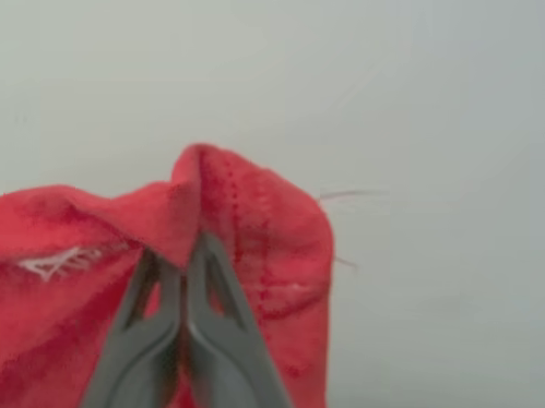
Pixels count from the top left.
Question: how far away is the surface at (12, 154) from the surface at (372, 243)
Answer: 476 millimeters

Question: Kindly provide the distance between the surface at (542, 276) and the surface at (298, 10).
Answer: 384 millimeters

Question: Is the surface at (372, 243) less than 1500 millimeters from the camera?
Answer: Yes

